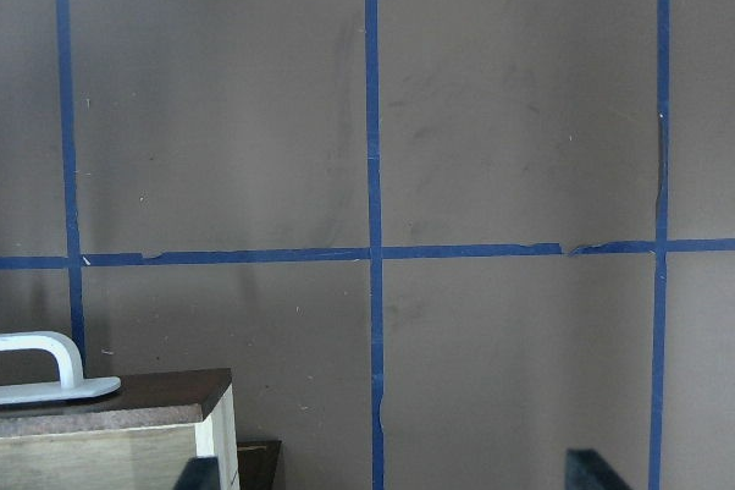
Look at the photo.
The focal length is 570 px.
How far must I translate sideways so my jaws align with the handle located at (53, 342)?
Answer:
19.2 cm left
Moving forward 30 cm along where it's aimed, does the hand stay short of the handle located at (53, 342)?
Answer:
No
